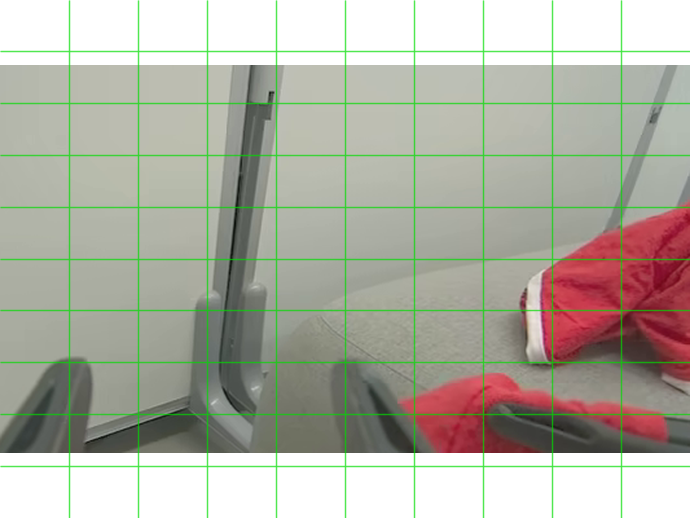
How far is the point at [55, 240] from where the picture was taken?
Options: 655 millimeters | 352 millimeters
655 millimeters
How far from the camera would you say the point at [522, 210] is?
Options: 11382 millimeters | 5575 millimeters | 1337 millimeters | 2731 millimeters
1337 millimeters
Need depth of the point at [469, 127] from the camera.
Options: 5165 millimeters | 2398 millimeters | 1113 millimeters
1113 millimeters
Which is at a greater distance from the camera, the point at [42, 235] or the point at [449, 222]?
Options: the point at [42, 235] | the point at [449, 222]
the point at [449, 222]
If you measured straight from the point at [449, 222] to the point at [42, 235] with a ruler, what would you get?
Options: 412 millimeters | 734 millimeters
734 millimeters
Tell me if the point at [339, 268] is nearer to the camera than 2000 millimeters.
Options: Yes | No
Yes
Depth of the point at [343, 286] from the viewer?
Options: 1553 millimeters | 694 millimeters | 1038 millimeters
1038 millimeters
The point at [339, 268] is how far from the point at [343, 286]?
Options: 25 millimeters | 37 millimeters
37 millimeters
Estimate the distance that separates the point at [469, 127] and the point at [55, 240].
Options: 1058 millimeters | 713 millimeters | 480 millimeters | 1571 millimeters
713 millimeters
